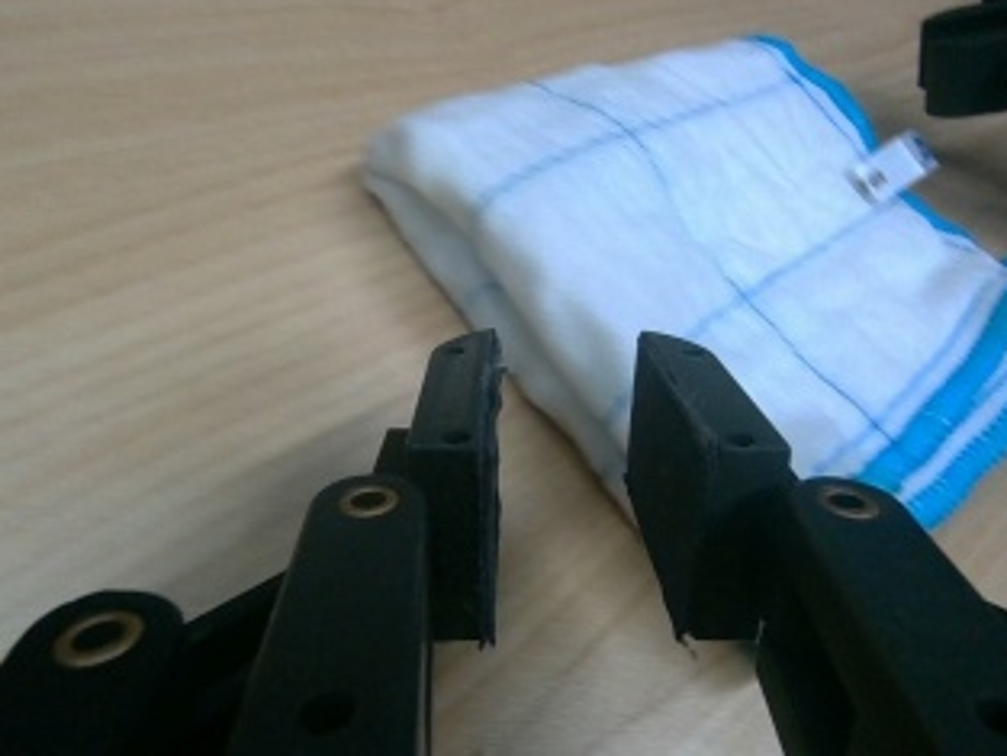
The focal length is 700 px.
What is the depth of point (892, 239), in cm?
18.3
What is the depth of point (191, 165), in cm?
15.4
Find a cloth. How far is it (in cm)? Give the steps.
Position in the image: (622, 201)
Endpoints: (568, 72), (948, 510)
Size in pixels = sqrt((948 - 568)**2 + (510 - 72)**2) = 580 px
Real size ~ 13.2 cm
Distance = focal length * real size / size in pixels = 700 * 13.2 / 580 = 15.9 cm
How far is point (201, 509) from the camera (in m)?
0.112
